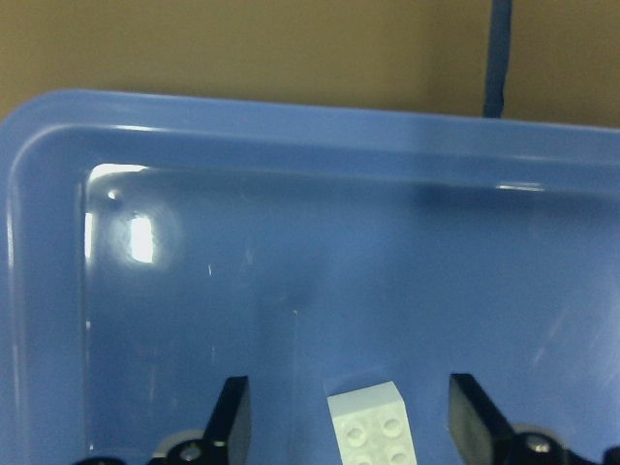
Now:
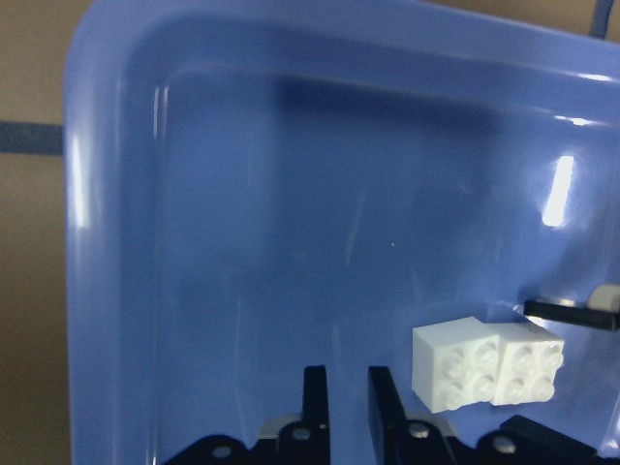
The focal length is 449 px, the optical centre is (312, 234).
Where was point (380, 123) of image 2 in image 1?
[273, 201]
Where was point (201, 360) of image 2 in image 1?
[122, 414]
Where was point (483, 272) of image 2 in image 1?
[401, 341]
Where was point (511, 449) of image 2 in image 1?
on the gripper
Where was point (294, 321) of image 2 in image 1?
[205, 382]
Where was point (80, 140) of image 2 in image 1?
out of view
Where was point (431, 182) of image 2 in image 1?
[331, 252]
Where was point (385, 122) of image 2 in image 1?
[277, 200]
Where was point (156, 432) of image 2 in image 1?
out of view
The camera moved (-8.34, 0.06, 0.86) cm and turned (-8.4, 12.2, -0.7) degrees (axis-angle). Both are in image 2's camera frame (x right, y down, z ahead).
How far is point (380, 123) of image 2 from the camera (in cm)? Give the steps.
Same point in image 1: (273, 201)
Lens distortion: small
With the camera's turn undone = (273, 201) rotated by (8.4, -12.2, 0.7) degrees = (172, 129)
Disparity in x = 172 − 380 = -208 px
Pixels from centre = 172 − 312 = -140 px
Depth = (focal length × move right − pixels from centre × move ahead) / disparity = (449 × (-8.34) − (-140) × 0.86) / (-208) = (-3744.66 − (-120.4)) / (-208) = -3624.26 / (-208) = 17.4 cm
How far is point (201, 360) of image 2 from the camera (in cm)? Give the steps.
Same point in image 1: (122, 414)
Lens distortion: small
With the camera's turn undone = (122, 414) rotated by (8.4, -12.2, 0.7) degrees = (7, 355)
Disparity in x = 7 − 201 = -194 px
Pixels from centre = 7 − 312 = -305 px
Depth = (focal length × move right − pixels from centre × move ahead) / disparity = (449 × (-8.34) − (-305) × 0.86) / (-194) = (-3744.66 − (-262.3)) / (-194) = -3482.36 / (-194) = 18.0 cm
